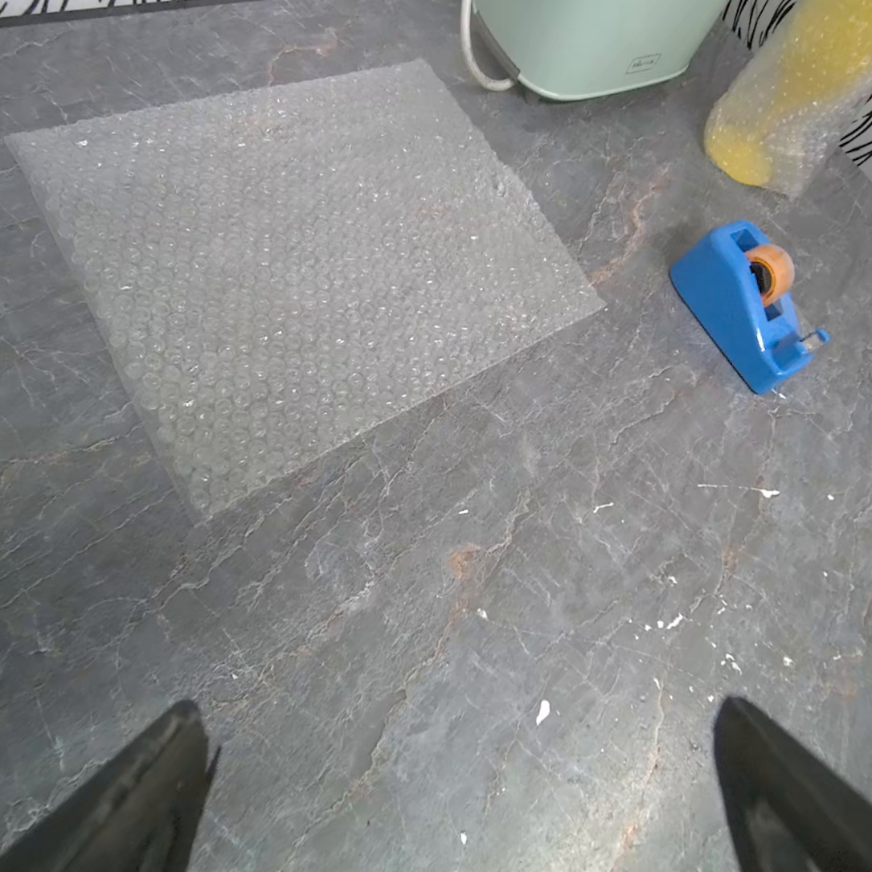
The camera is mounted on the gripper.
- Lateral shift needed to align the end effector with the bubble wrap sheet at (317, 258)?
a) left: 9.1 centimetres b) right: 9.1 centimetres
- a
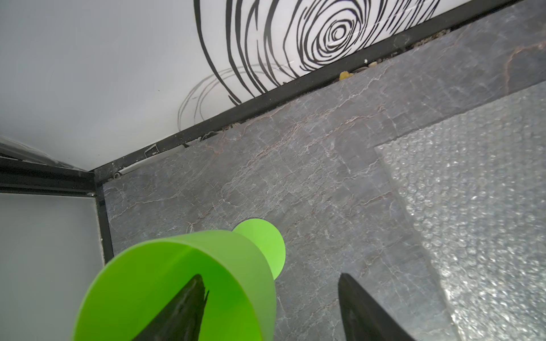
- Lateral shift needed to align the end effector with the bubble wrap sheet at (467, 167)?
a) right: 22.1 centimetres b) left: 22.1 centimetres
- a
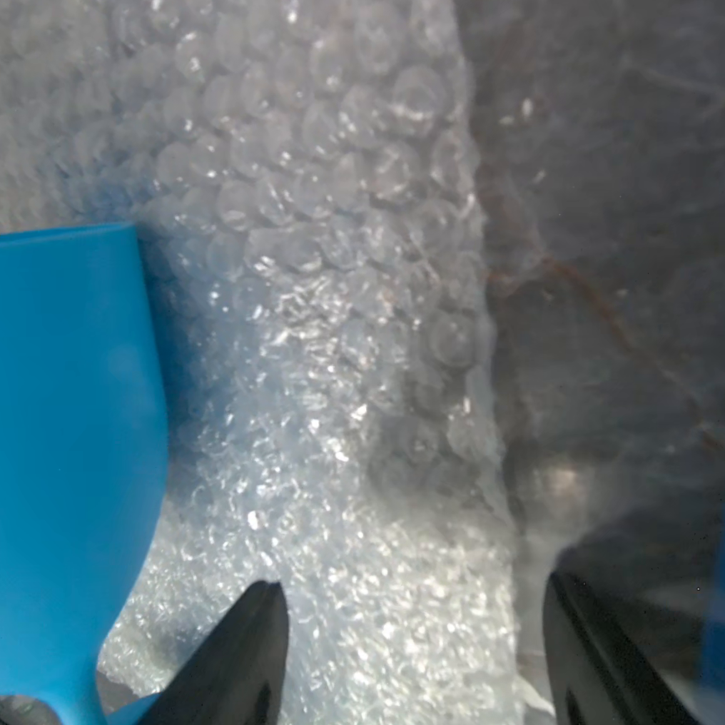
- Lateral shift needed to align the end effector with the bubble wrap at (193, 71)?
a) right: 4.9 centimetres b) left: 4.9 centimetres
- b
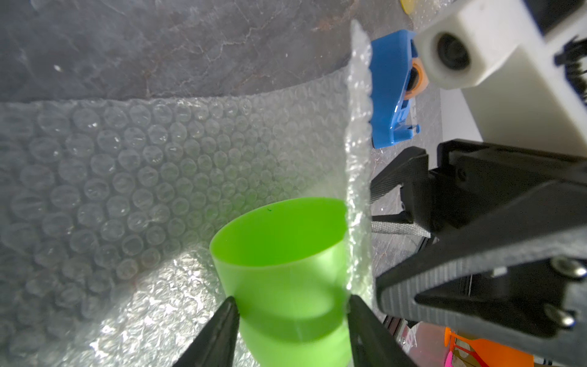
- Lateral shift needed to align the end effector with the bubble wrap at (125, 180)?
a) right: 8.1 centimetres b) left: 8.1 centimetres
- b
